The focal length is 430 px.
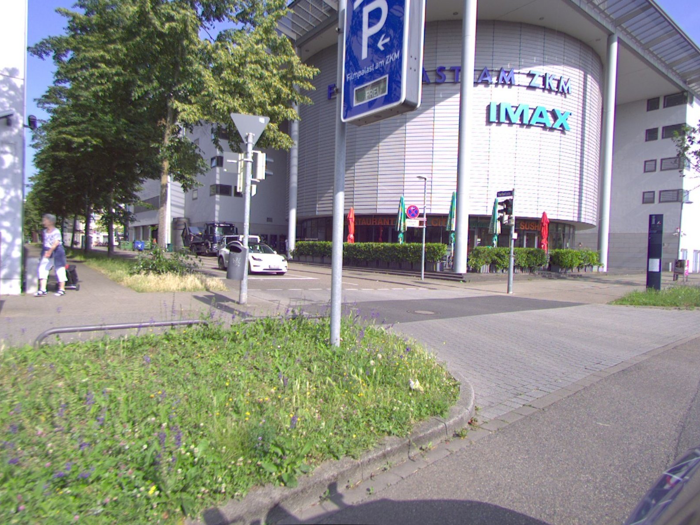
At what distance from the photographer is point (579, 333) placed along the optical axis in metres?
8.49

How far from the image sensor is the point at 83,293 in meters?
9.33

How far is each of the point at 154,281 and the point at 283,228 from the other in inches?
1600

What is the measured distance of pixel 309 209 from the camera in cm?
3498

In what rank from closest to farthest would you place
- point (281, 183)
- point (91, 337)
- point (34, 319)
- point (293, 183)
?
point (91, 337) < point (34, 319) < point (293, 183) < point (281, 183)

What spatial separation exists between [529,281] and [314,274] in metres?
10.1

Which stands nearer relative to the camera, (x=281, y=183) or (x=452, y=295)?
(x=452, y=295)

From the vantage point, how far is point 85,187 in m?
28.3

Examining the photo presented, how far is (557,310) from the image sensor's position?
1149 cm

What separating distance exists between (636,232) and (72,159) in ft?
157

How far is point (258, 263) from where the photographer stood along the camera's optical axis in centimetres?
1820

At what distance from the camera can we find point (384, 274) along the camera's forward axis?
2237cm

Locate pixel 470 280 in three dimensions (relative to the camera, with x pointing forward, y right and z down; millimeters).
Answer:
(19451, 5298, 743)

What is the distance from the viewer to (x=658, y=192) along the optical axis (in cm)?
4247

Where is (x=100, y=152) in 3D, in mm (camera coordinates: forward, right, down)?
(17784, -10547, -4471)

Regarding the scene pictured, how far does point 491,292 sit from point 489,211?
15021 mm

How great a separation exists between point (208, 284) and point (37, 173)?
4393cm

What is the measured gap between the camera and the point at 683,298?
1369cm

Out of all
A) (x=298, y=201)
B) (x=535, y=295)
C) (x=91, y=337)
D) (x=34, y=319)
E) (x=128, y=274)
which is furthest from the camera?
(x=298, y=201)

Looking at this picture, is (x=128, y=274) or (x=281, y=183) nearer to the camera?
(x=128, y=274)

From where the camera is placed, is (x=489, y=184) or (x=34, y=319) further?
(x=489, y=184)

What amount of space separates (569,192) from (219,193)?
33.0 metres

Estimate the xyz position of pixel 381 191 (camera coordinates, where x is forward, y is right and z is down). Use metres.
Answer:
(30.62, 2.17, -4.77)
